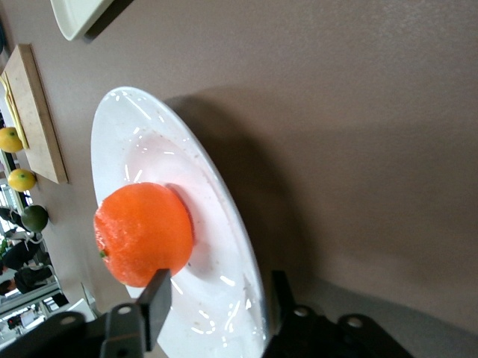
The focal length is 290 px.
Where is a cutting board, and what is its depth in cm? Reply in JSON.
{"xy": [43, 156], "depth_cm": 56.7}
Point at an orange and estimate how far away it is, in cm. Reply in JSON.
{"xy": [143, 227], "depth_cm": 18.3}
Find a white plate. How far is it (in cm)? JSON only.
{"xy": [142, 142], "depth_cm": 22.0}
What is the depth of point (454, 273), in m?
0.10
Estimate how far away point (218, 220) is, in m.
0.19
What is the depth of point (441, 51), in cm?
9.0
